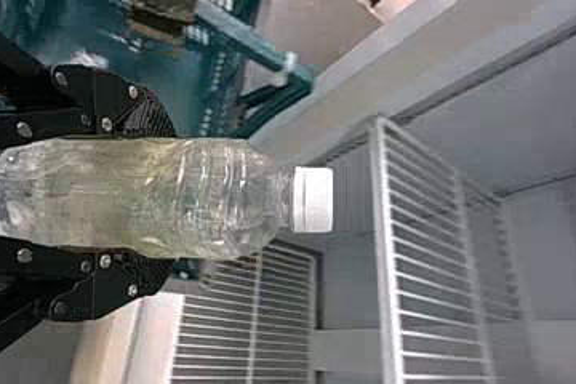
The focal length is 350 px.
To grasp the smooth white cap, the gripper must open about 0.7 in.
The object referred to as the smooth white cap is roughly 1.1 in long.
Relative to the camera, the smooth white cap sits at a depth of 5.8 in.
